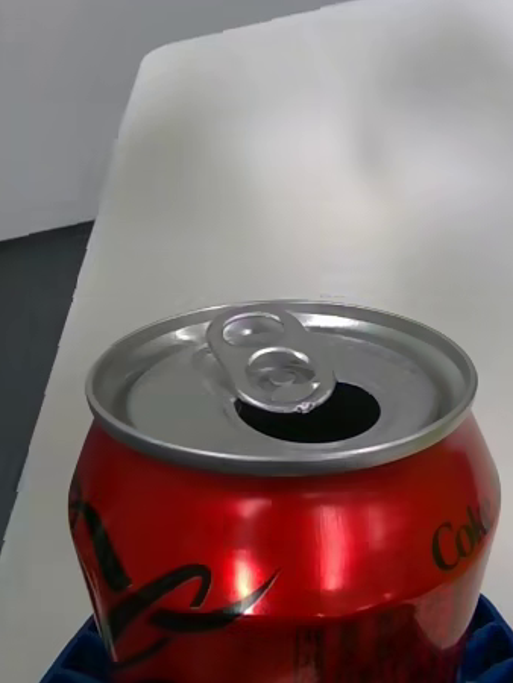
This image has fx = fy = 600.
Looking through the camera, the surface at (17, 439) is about 1672 millimeters away.
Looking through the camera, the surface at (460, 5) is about 737 millimeters away.
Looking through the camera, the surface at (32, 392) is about 1796 millimeters away.
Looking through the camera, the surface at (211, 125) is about 638 millimeters away.
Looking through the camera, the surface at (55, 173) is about 2101 millimeters away.
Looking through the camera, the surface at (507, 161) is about 490 millimeters away.
